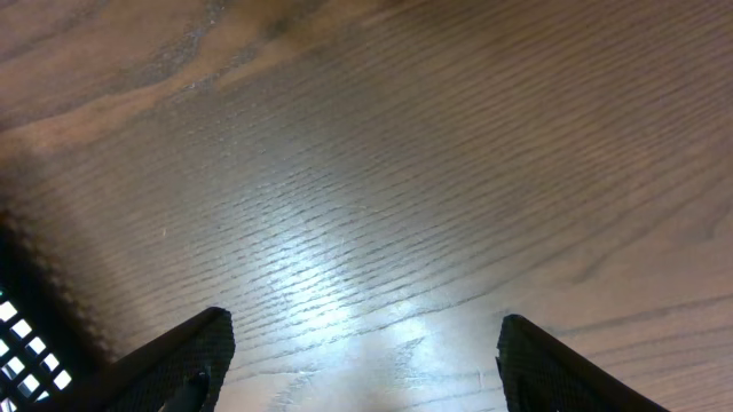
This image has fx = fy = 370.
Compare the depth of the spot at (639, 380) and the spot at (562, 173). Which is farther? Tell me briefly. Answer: The spot at (639, 380) is further.
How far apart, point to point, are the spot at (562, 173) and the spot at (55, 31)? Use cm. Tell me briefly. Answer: roughly 25.9 cm
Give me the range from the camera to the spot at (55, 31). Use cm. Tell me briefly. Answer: I'd estimate 17.0 cm.
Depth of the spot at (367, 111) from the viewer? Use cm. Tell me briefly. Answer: 18.6 cm from the camera.
